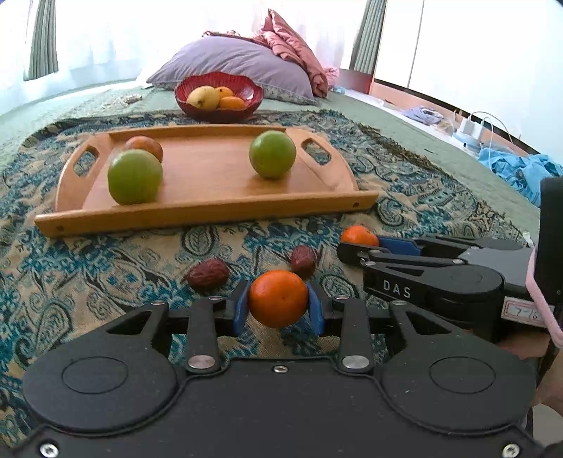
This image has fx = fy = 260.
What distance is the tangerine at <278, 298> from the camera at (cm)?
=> About 13 centimeters
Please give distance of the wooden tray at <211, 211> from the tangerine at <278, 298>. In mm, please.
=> About 135 millimeters
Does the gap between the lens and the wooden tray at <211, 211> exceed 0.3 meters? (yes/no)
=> No
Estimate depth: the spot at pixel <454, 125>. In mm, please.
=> About 982 millimeters
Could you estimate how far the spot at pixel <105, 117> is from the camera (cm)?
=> About 49 centimeters
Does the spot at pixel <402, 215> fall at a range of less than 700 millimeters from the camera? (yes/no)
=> Yes
